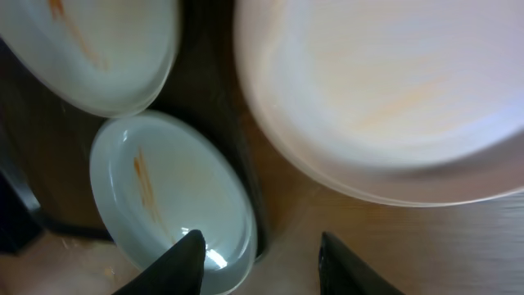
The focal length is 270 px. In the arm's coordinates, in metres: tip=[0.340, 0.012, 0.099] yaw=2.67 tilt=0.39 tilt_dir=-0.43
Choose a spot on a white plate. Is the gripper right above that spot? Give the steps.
White plate: at (168, 189)
Going straight down, the gripper lands at: (319, 136)
Gap right in the picture ≈ -0.150 m
Gap up in the picture ≈ -0.088 m
Picture right, in the arm's axes = (cos(yaw), sin(yaw)) = (cos(2.67), sin(2.67)) = (-0.891, 0.454)
Picture up, in the arm's axes = (-sin(yaw), cos(yaw)) = (-0.454, -0.891)
Move = gap right * picture right + gap up * picture up = -0.150 * (-0.891, 0.454) + (-0.088) * (-0.454, -0.891) = (0.174, 0.010) m
Goal = tip + move = (0.340, 0.012) + (0.174, 0.010) = (0.514, 0.022) m
Distance to move = sqrt(0.174^2 + 0.010^2) = 0.174 m
Lined up (within 0.02 m)? 0.174 >= 0.02, so no
